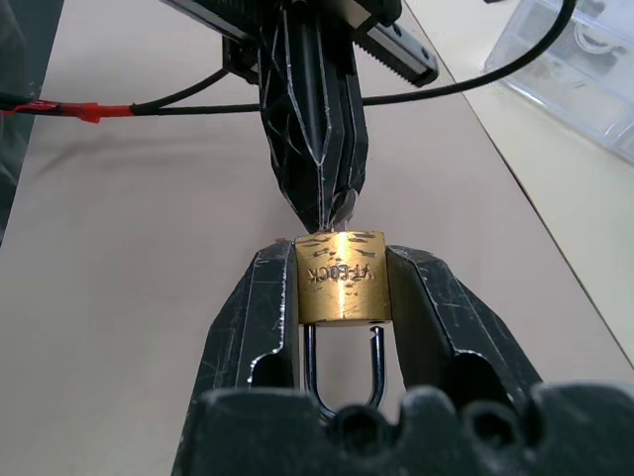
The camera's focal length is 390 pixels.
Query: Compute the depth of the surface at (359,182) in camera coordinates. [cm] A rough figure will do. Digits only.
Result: 13
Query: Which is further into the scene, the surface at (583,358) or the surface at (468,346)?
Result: surface at (583,358)
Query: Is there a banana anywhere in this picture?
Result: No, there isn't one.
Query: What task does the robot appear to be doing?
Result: It seems to be holding a lock with one gripper while another gripper works at its bottom end, perhaps handling a key.
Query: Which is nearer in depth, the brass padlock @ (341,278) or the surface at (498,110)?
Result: brass padlock @ (341,278)
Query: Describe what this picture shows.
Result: Two black robot grippers meet at a brass padlock above a pale surface, with dark cables and a clear plastic container in the background.
